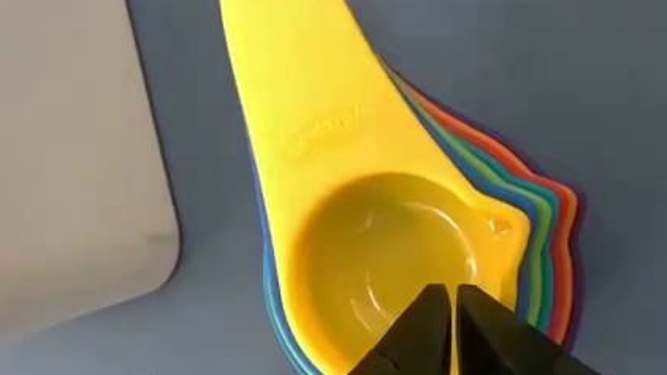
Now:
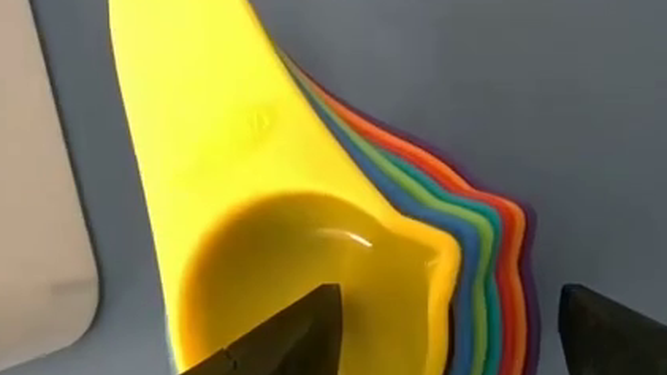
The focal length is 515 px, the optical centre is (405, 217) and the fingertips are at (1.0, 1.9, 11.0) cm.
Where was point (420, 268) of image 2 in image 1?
[493, 236]
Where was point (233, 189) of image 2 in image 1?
[338, 168]
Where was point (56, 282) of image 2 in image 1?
[148, 233]
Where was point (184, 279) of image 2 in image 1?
[293, 242]
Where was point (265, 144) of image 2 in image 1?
[365, 132]
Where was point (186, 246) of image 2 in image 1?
[295, 214]
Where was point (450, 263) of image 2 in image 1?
[520, 234]
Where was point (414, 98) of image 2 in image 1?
[474, 80]
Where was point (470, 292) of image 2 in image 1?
[529, 258]
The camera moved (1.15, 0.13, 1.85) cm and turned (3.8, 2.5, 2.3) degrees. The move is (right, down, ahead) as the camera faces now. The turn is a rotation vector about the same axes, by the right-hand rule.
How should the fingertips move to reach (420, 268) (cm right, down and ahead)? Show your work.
Match in image 1: (493, 236)
Lens distortion: small
Corrected for the turn = (493, 236) rotated by (-3.8, -2.5, -2.3) degrees = (472, 267)
Shift in x = 472 - 420 = 52 px
Pixels from centre = 472 - 405 = 67 px
Depth = (focal length * move right - pixels from centre * move ahead) / shift = (515 * 1.15 - 67 * 1.85) / 52 = (592.25 - 123.95) / 52 = 468.3 / 52 = 9.0 cm
Right of the camera = (x - centre x) * depth / focal length = (420 - 405) * 9.0 / 515 = 0.3 cm
Down from the camera = (y - centre y) * depth / focal length = (268 - 217) * 9.0 / 515 = 0.9 cm
Offset = (right, down, depth) - fingertips = (0.3, 0.9, 9.0) - (1.0, 1.9, 11.0) = (-0.7, -1.0, -2.0) cm
Would closing now pinch that exact spot? maybe
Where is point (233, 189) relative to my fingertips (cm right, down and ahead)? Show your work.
Match in image 1: (338, 168)
Lens distortion: small
Corrected for the turn = (338, 168) rotated by (-3.8, -2.5, -2.3) degrees = (314, 205)
Shift in x = 314 - 233 = 81 px
Pixels from centre = 314 - 405 = -91 px
Depth = (focal length * move right - pixels from centre * move ahead) / shift = (515 * 1.15 - (-91) * 1.85) / 81 = (592.25 - (-168.35)) / 81 = 760.6 / 81 = 9.4 cm
Right of the camera = (x - centre x) * depth / focal length = (233 - 405) * 9.4 / 515 = -3.1 cm
Down from the camera = (y - centre y) * depth / focal length = (189 - 217) * 9.4 / 515 = -0.5 cm
Offset = (right, down, depth) - fingertips = (-3.1, -0.5, 9.4) - (1.0, 1.9, 11.0) = (-4.1, -2.4, -1.6) cm
Would closing now pinch that exact spot? no
